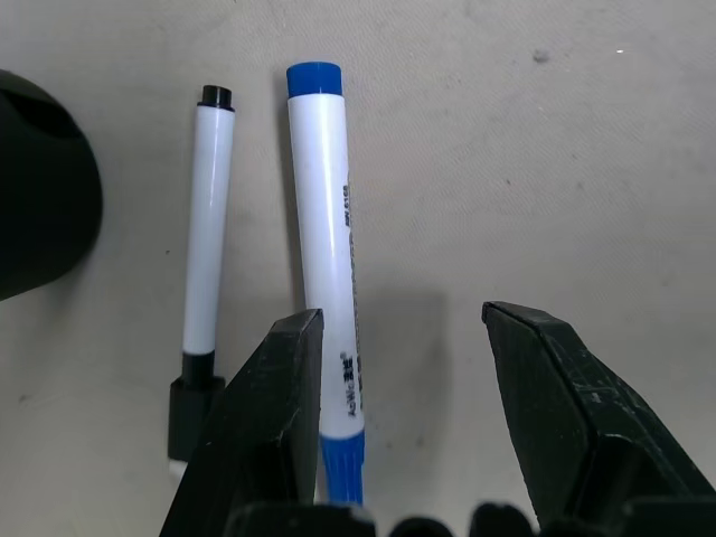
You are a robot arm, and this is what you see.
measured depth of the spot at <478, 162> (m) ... 0.113
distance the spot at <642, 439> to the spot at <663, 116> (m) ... 0.086
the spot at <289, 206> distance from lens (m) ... 0.119
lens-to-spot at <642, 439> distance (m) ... 0.061
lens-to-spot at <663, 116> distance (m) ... 0.109
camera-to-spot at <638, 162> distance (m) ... 0.112
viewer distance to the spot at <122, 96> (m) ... 0.113
